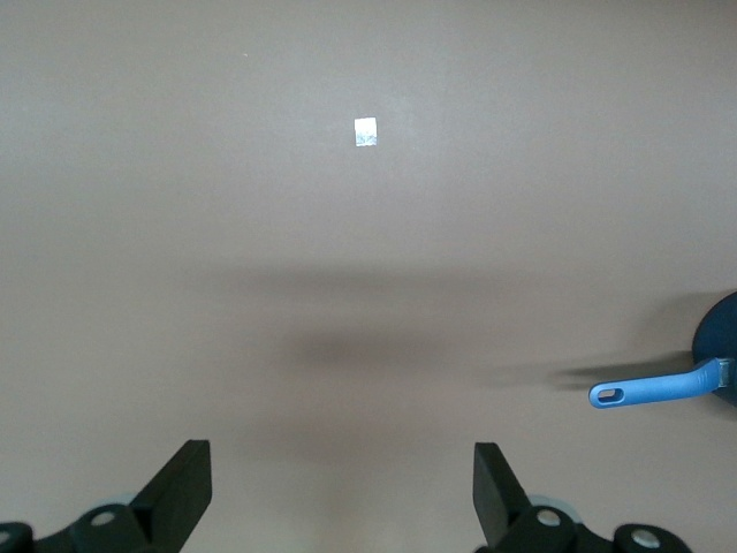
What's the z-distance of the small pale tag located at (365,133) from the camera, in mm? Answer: 522 millimeters.
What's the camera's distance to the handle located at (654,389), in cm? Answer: Estimated at 48.3 centimeters.
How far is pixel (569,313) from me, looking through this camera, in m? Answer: Depth: 0.565 meters.
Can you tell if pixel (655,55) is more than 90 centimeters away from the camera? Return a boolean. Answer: false
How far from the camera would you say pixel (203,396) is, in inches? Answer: Looks like 23.2 inches.
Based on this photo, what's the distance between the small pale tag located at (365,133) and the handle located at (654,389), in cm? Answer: My estimate is 43.2 centimeters.
